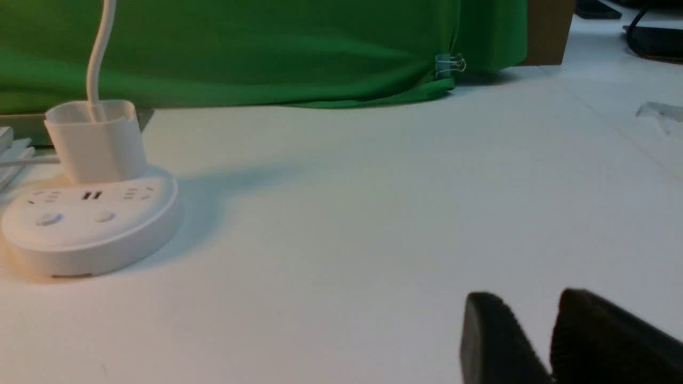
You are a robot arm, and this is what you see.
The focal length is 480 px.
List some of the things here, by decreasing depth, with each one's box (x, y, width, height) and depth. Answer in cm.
1. black electronic device: [625, 0, 58, 62], 81.1 cm
2. brown cardboard box: [520, 0, 56, 66], 70.6 cm
3. green cloth: [0, 0, 527, 113], 60.7 cm
4. white power adapter: [2, 0, 180, 277], 37.9 cm
5. white power strip: [2, 167, 180, 110], 36.0 cm

